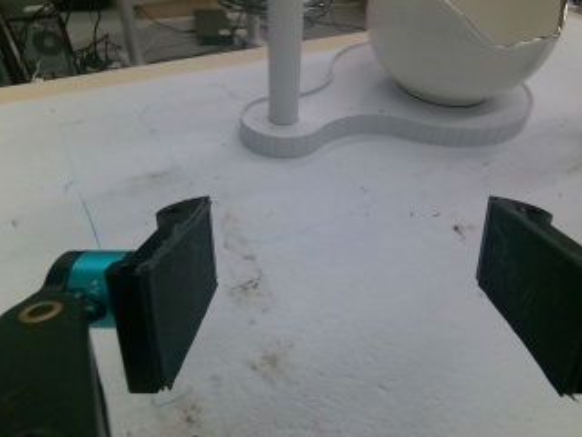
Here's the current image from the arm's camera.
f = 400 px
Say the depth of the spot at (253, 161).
Estimated at 10.0 inches.
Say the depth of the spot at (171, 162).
Estimated at 9.9 inches.
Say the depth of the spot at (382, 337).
Estimated at 6.5 inches.
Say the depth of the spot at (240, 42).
Estimated at 78.9 inches.
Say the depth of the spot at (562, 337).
Estimated at 2.8 inches.
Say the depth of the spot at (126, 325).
Estimated at 3.0 inches.
